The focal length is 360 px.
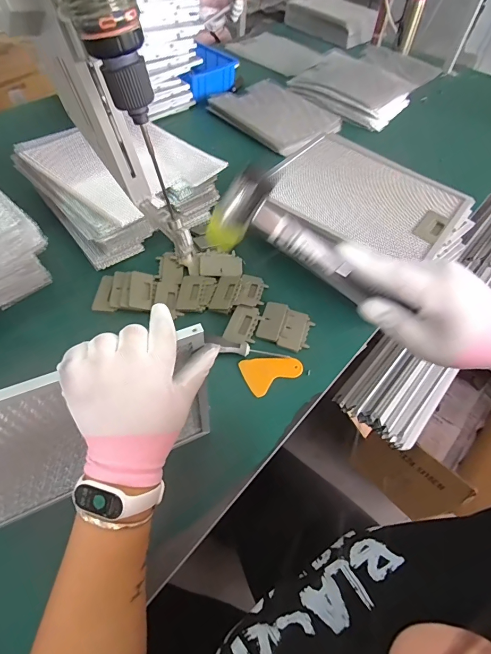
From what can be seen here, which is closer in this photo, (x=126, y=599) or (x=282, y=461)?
(x=126, y=599)

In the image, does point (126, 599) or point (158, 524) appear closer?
point (126, 599)

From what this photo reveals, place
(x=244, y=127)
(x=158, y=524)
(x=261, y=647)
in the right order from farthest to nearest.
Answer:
1. (x=244, y=127)
2. (x=158, y=524)
3. (x=261, y=647)

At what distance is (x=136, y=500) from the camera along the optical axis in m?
0.293

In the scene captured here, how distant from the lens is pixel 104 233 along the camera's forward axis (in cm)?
64.4

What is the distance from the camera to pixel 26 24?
233mm

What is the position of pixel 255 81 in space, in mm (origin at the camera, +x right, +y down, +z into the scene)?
(35, -819, 1205)

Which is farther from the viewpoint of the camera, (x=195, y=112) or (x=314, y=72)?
(x=314, y=72)

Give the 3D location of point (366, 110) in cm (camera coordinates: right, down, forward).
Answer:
(35.8, -64.1, 107.1)

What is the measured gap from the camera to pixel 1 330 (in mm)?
630

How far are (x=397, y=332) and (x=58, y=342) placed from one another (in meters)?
0.561

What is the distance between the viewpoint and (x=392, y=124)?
44.91 inches

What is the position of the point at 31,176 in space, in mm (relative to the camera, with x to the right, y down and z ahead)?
(-435, -306, 734)

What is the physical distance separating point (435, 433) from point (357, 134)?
36.02 inches

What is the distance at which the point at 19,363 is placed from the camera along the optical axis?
1.961 ft

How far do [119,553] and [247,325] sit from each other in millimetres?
423

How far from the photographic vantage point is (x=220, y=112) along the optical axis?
3.537 ft

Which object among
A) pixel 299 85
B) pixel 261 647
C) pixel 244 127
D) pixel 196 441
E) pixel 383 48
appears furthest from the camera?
pixel 383 48

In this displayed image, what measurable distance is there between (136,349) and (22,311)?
485mm

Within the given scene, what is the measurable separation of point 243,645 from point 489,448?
3.482 feet

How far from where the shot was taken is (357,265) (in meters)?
0.269

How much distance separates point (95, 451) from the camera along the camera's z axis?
0.987ft

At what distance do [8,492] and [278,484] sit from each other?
17.99 inches
